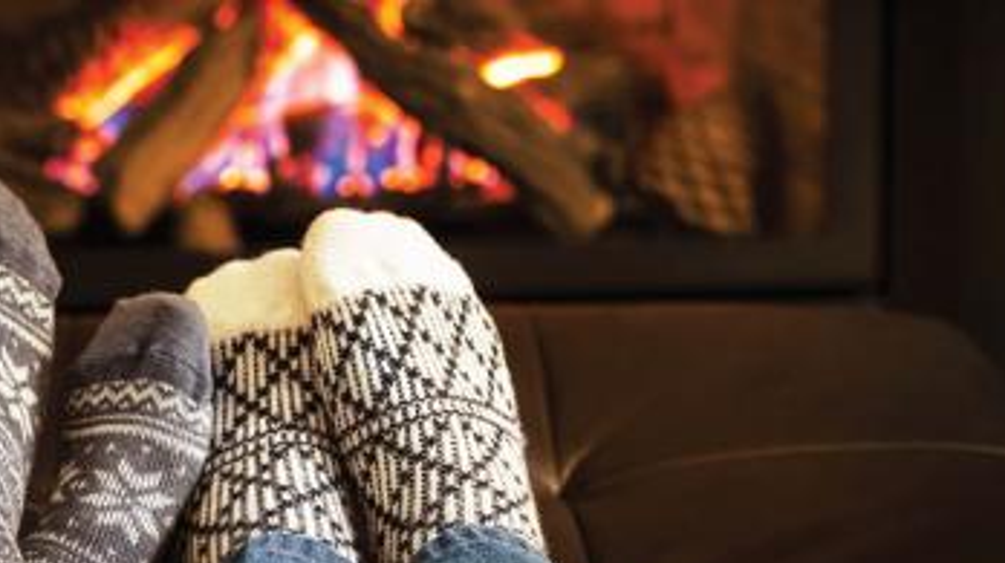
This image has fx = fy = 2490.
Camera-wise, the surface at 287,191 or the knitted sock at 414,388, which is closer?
knitted sock at 414,388

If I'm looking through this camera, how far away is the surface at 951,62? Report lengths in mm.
1848

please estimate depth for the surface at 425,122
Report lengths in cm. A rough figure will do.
183

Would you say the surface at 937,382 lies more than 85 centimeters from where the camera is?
Yes

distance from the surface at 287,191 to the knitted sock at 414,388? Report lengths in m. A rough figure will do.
0.51

